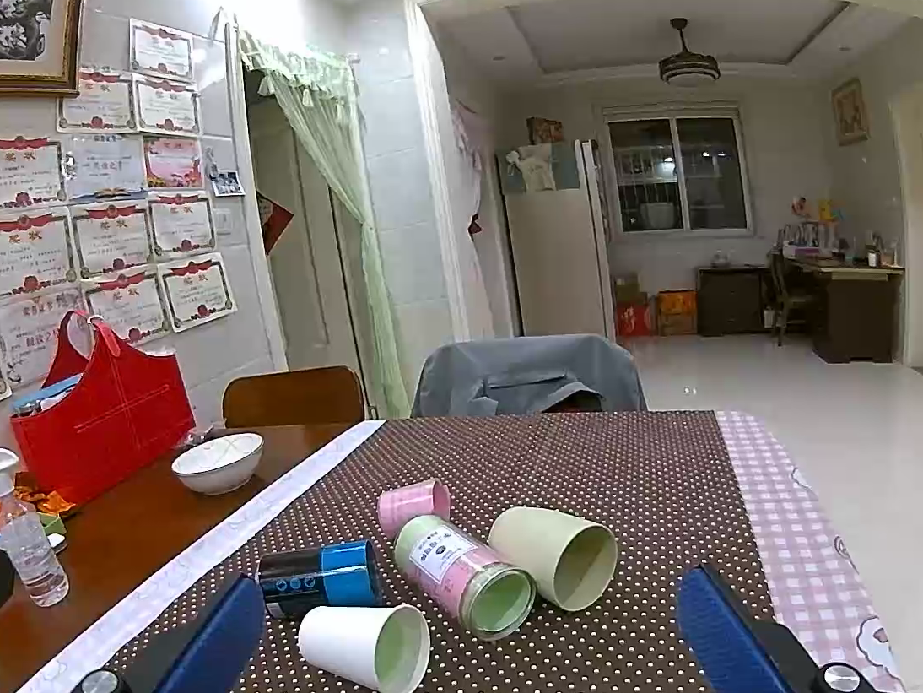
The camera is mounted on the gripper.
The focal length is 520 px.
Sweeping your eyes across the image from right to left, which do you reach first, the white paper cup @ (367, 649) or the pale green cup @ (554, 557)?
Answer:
the pale green cup
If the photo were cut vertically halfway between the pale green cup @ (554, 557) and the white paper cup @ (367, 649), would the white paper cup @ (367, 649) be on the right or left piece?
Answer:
left
